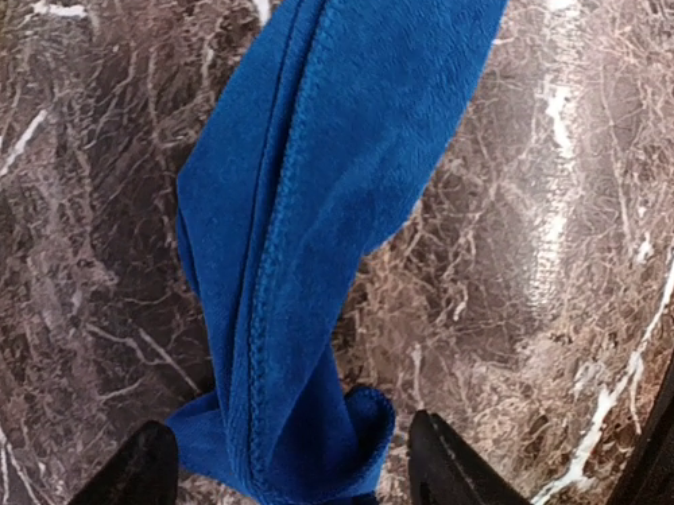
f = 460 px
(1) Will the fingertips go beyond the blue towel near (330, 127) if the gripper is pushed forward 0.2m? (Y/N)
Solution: Y
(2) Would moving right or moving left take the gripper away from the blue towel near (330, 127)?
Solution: left
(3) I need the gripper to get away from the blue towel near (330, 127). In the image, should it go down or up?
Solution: down
